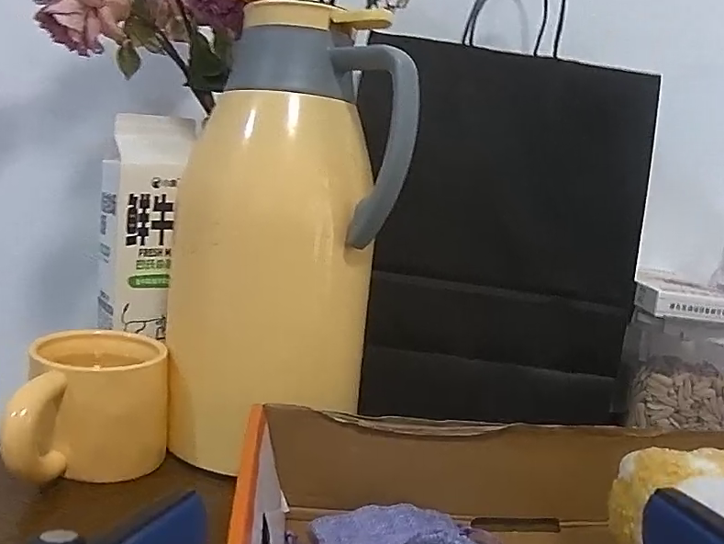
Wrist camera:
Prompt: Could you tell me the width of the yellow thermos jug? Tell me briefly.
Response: I'd put it at 12.9 cm.

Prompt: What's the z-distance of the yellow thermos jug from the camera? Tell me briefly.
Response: I'd estimate 40.3 cm.

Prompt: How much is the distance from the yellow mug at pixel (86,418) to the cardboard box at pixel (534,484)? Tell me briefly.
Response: ~27.7 cm

